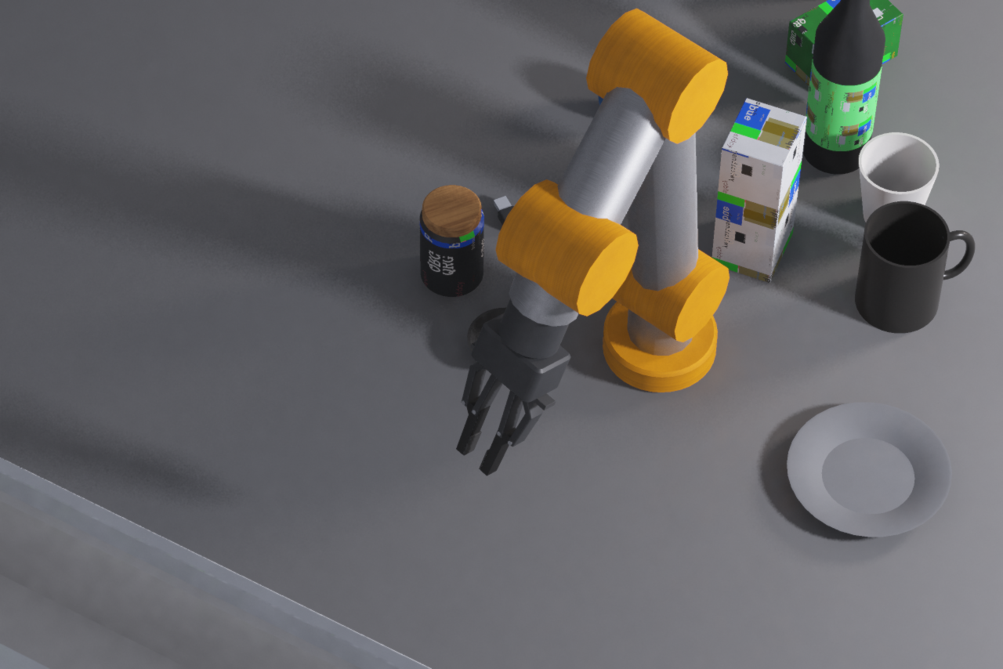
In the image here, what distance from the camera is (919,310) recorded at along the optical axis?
12.558ft

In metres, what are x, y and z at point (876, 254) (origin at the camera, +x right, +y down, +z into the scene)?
(0.396, -0.084, 3.773)

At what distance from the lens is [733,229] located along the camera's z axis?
3847 millimetres

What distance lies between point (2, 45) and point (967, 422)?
118.8 cm

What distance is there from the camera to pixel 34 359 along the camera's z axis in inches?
150.45

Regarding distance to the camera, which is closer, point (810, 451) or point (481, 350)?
point (481, 350)

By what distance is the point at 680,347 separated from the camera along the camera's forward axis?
149.10 inches

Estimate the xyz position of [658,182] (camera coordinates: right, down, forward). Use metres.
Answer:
(0.155, -0.150, 3.531)

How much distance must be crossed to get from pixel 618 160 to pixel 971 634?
638mm

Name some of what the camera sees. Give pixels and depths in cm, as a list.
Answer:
- mug (905,265): 376.4 cm
- box (758,189): 377.9 cm

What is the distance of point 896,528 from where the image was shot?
144.96 inches

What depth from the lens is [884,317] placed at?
3838 millimetres

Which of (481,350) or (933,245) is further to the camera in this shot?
(933,245)

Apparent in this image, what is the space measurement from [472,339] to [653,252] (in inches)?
10.93

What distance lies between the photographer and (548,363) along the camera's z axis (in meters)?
3.47

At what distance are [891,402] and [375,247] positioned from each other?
0.59 metres

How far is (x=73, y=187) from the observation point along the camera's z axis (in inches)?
156.12

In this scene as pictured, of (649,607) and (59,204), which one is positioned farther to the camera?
(59,204)
